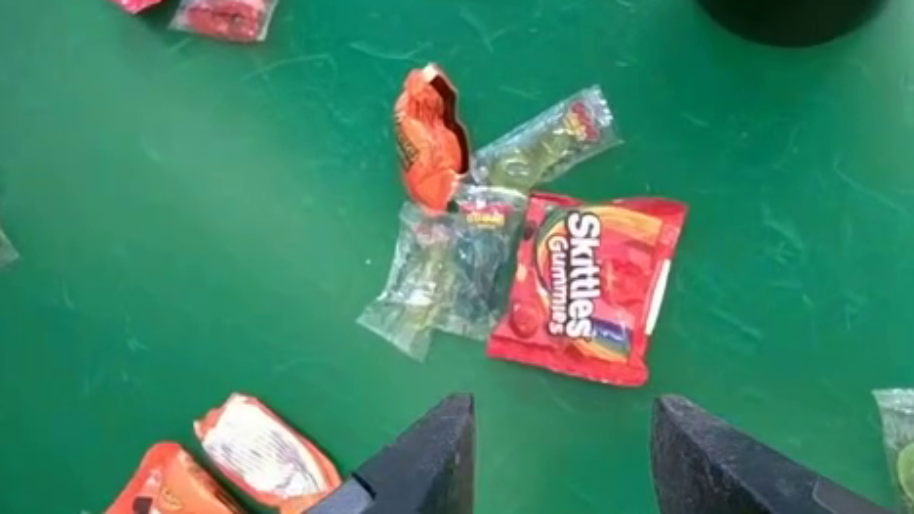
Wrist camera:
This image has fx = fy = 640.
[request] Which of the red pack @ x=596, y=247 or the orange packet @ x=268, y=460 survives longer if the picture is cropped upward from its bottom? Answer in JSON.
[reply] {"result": "the red pack"}
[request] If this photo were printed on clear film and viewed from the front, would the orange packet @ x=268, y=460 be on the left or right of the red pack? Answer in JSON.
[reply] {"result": "left"}
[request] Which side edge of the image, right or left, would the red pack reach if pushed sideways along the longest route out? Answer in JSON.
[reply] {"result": "left"}
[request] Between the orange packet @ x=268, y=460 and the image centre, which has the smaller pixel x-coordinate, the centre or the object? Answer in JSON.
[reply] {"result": "the object"}
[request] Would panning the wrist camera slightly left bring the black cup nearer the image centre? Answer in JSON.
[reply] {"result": "no"}
